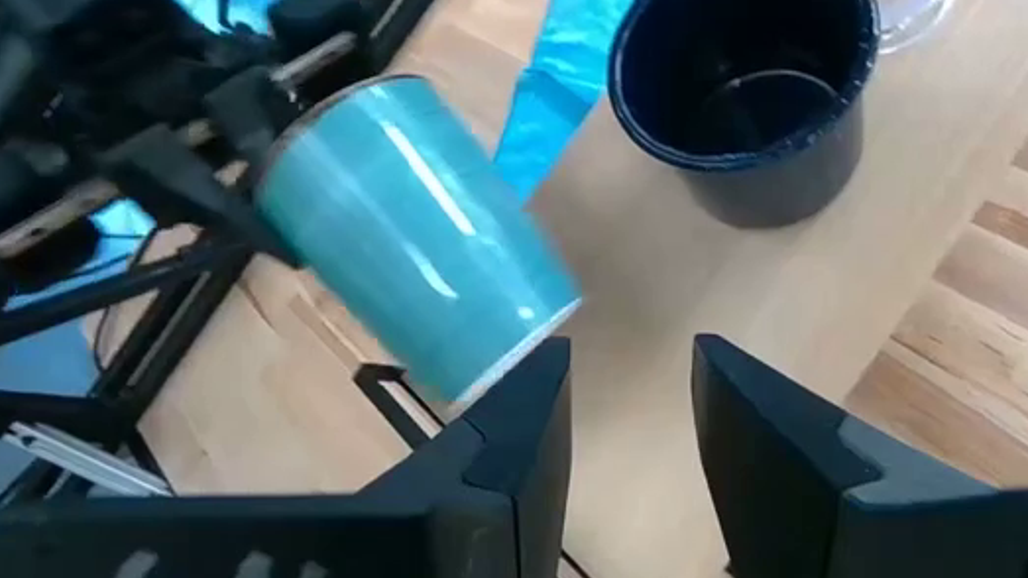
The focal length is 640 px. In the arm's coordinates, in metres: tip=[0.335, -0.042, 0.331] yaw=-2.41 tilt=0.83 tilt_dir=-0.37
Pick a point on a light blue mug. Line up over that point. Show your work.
Light blue mug: pixel (384, 195)
Going straight down, the gripper lands at: (843, 456)
Error right in the image ~ -0.118 m
Error up in the image ~ 0.079 m
Image right, in the arm's axes = (cos(yaw), sin(yaw)) = (cos(-2.41), sin(-2.41)) = (-0.744, -0.668)
Image up, in the arm's axes = (-sin(yaw), cos(yaw)) = (0.668, -0.744)
Move = error right * image right + error up * image up = -0.118 * (-0.744, -0.668) + 0.079 * (0.668, -0.744) = (0.141, 0.020) m
Target = tip + move = (0.335, -0.042) + (0.141, 0.020) = (0.476, -0.022) m
Distance to move = sqrt(0.141**2 + 0.020**2) = 0.142 m
Lined up before the move (within 0.02 m)? 0.142 >= 0.02, so no
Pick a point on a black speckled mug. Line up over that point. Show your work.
Black speckled mug: pixel (743, 56)
Going straight down, the gripper lands at: (843, 456)
Error right in the image ~ -0.004 m
Error up in the image ~ 0.171 m
Image right, in the arm's axes = (cos(yaw), sin(yaw)) = (cos(-2.41), sin(-2.41)) = (-0.744, -0.668)
Image up, in the arm's axes = (-sin(yaw), cos(yaw)) = (0.668, -0.744)
Move = error right * image right + error up * image up = -0.004 * (-0.744, -0.668) + 0.171 * (0.668, -0.744) = (0.117, -0.125) m
Target = tip + move = (0.335, -0.042) + (0.117, -0.125) = (0.452, -0.167) m
Distance to move = sqrt(0.117**2 + (-0.125)**2) = 0.171 m
Lined up before the move (within 0.02 m)? 0.171 >= 0.02, so no
